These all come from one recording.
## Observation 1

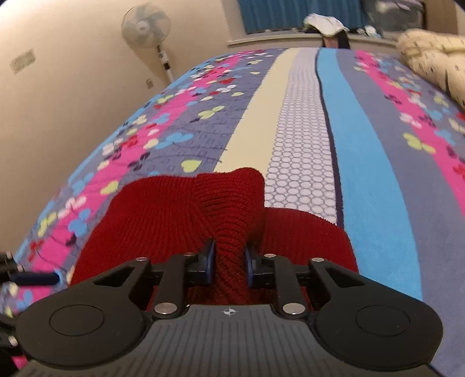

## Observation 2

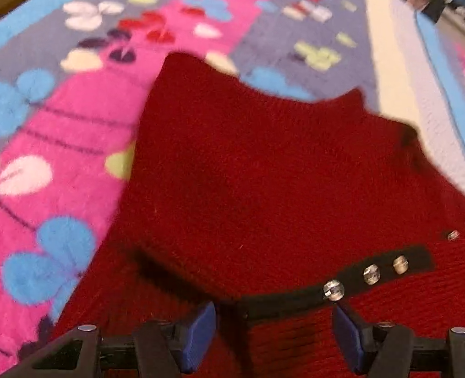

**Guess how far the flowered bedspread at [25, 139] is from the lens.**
0.214 m.

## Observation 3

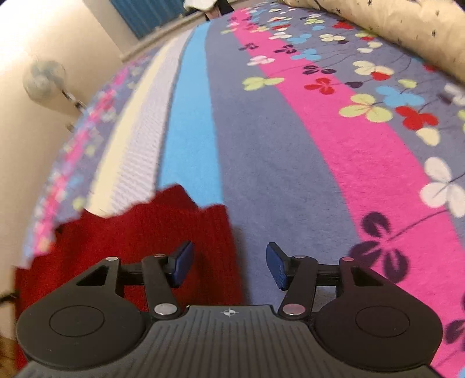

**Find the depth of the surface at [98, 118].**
0.742 m.

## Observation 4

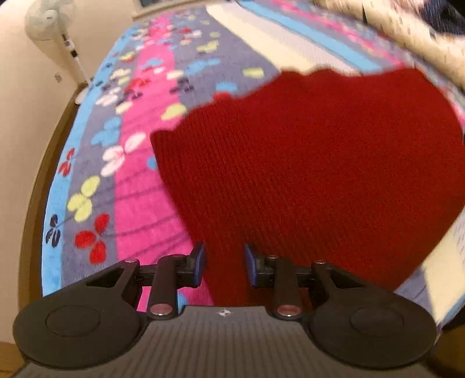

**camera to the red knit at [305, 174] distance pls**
0.202 m.

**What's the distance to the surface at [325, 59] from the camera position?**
0.406 m.

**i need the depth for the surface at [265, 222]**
0.179 m.

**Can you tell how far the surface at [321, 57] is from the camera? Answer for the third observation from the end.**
0.453 m.

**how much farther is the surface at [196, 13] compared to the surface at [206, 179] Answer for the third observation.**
1.081 m.

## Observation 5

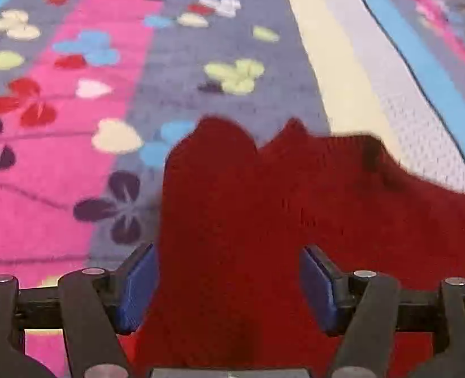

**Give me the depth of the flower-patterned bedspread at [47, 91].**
0.359 m.

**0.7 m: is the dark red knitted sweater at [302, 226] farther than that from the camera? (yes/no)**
No.

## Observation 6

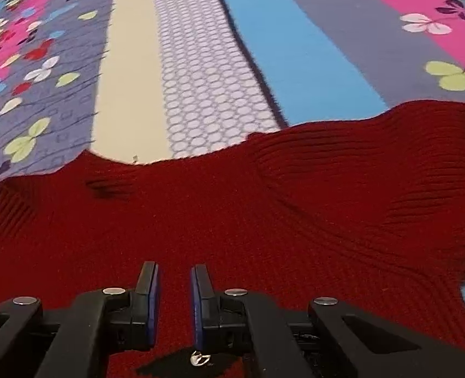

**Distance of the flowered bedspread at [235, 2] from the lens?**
0.604 m.

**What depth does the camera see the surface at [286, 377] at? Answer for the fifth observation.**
0.063 m.

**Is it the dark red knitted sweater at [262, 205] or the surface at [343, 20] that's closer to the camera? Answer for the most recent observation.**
The dark red knitted sweater at [262, 205].

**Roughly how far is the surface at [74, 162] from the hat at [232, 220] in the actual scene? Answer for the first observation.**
1.557 m.

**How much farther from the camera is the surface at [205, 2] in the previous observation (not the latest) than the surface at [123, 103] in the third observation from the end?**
0.202 m.

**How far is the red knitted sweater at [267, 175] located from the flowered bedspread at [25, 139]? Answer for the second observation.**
0.181 m.

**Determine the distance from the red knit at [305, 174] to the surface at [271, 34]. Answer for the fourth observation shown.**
0.587 m.

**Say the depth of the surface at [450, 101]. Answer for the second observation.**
0.612 m.

